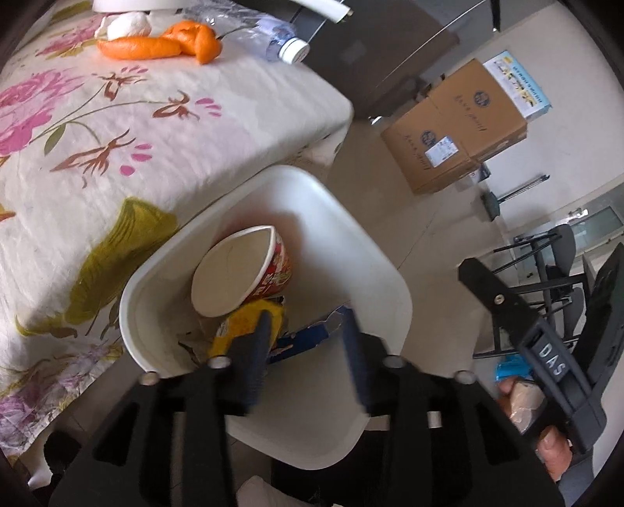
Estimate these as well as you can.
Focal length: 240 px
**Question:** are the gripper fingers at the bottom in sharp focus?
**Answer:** No, they're blurry.

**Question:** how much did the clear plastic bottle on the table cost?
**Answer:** Can't tell the bottle's price from a photo.

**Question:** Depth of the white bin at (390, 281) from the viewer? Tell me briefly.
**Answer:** About 25.9 centimetres from the camera.

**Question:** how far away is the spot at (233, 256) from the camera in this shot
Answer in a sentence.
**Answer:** I'd say 23.4 centimetres.

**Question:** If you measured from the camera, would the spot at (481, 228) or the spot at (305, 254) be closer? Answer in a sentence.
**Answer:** That's the spot at (305, 254).

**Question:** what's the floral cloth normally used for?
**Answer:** It's normally used to cover and protect a tabletop.

